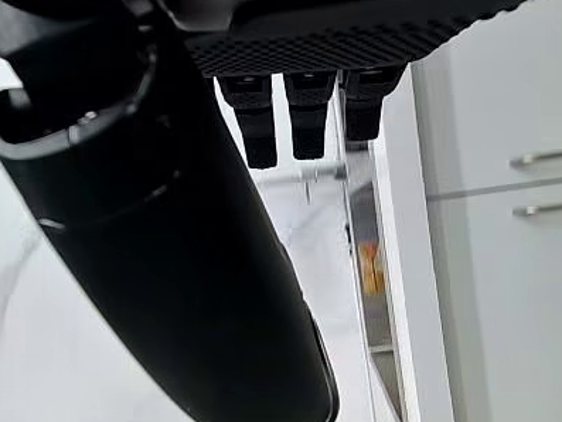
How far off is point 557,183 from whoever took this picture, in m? From the lens, point 557,183 is about 0.508 metres away.
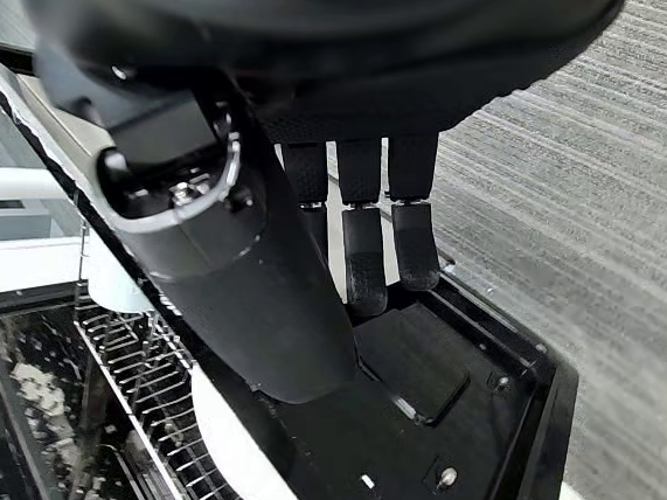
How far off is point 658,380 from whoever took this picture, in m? From the lens, point 658,380 is about 0.495 metres away.
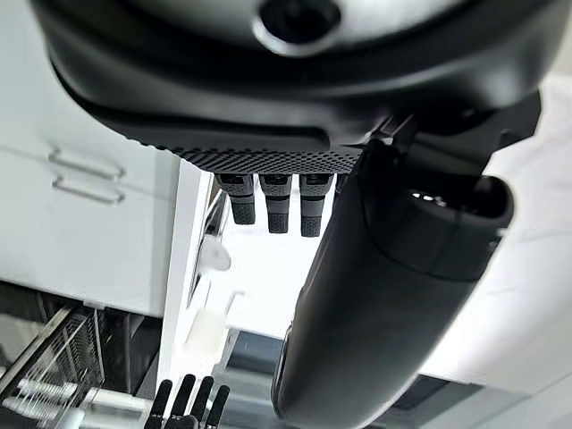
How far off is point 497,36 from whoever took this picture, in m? From the lens, point 497,36 is about 0.040 metres away.
